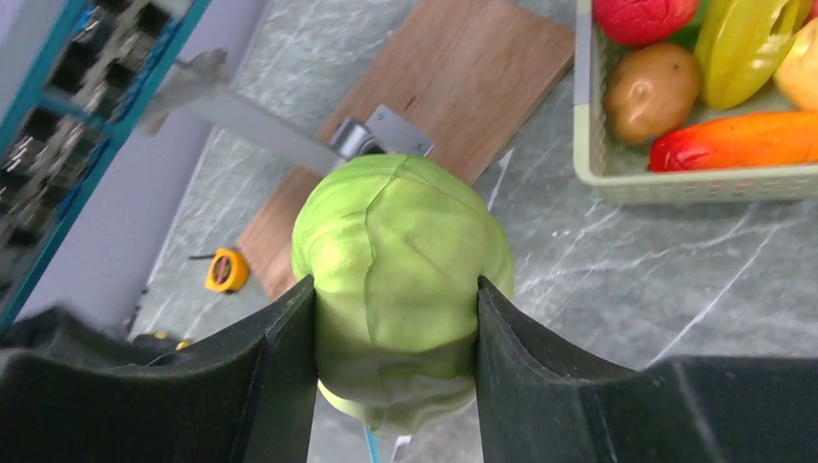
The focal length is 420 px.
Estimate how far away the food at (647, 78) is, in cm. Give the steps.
Real size ≈ 6.9 cm
Edges: (638, 50), (666, 132)
Size in pixels = √((666 − 638)² + (132 − 50)²) = 87 px
Distance = focal length × real size / size in pixels = 420 × 6.9 / 87 = 33.3 cm
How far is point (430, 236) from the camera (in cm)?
12.3
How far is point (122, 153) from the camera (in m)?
0.64
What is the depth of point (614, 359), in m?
0.33
